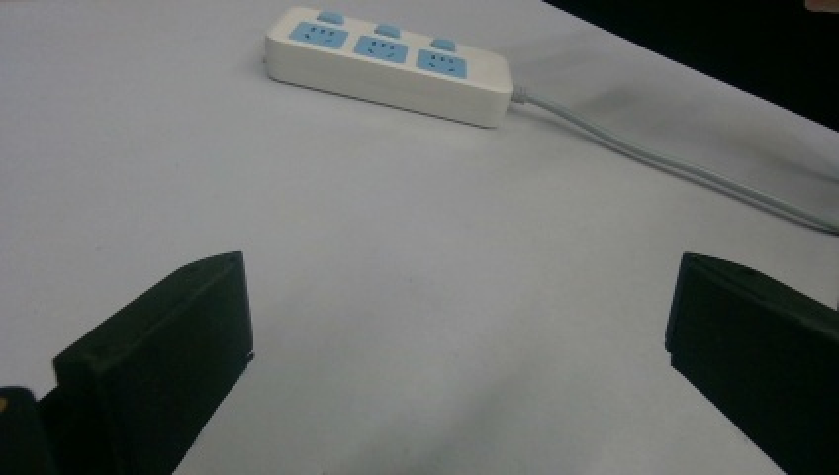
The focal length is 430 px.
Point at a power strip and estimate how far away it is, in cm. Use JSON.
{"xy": [333, 54], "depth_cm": 27.3}
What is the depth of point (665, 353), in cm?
19.5
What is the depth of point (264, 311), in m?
0.168
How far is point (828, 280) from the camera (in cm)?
26.3
